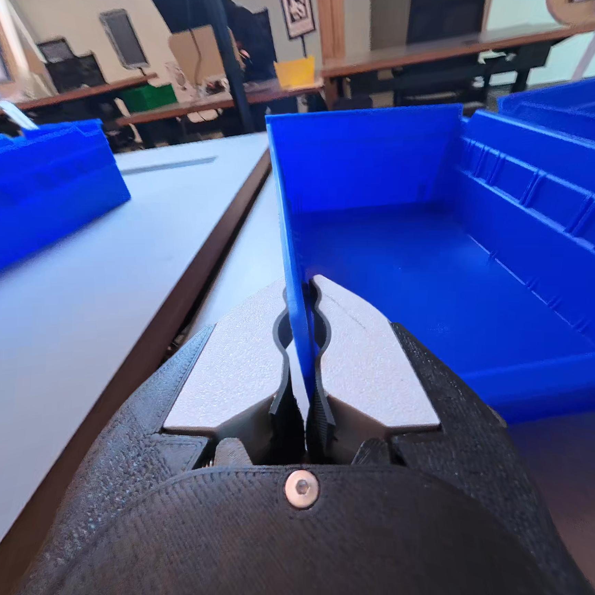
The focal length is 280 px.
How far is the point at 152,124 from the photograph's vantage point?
174.4 cm

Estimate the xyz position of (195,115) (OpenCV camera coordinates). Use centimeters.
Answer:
(-61.5, -111.3, 171.3)

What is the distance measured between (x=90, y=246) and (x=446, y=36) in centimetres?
253.5

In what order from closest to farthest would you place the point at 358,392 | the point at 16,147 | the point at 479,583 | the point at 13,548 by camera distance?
the point at 479,583 → the point at 358,392 → the point at 13,548 → the point at 16,147

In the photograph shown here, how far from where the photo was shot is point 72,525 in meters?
0.05

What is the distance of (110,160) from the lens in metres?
0.40

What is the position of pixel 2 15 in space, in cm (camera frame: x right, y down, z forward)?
(-43.7, -41.9, 42.6)

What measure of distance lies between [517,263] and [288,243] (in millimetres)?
217

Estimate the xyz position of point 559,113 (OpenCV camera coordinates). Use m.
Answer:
(0.235, -0.165, 0.241)

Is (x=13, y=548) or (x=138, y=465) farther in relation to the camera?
(x=13, y=548)

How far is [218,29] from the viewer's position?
0.61 metres

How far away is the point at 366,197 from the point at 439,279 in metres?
0.15

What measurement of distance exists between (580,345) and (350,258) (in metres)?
0.18

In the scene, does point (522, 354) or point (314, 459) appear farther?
point (522, 354)

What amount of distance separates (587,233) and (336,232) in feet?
0.67

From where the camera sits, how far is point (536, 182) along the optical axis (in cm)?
21.0

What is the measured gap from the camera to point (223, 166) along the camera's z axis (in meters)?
0.49

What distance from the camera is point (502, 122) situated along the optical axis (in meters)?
0.24

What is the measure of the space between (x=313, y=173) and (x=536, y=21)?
16.467ft

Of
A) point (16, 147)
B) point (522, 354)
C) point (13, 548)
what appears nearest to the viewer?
point (13, 548)

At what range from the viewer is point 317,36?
2331mm

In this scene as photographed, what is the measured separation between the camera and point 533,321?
0.20 m
